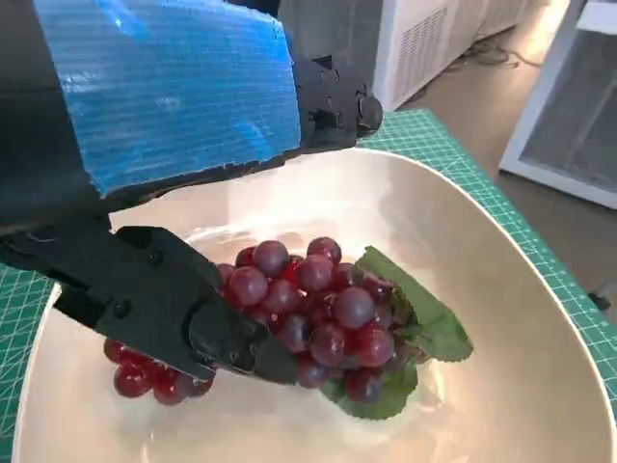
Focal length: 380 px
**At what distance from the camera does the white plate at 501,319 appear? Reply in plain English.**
0.209 metres, roughly.

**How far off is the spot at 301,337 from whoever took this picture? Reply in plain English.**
I'd estimate 0.179 metres.

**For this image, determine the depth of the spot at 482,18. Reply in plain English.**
2.330 metres or so.

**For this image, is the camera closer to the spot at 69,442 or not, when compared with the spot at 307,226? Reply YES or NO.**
YES

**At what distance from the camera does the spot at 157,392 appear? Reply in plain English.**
Somewhere near 0.171 metres.

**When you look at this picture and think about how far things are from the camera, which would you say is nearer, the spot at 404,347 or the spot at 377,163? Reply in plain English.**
The spot at 404,347 is the nearer one.

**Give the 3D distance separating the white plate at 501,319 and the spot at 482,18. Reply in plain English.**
It's about 2.718 metres.

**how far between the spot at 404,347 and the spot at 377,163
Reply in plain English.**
I'd say 0.133 metres.

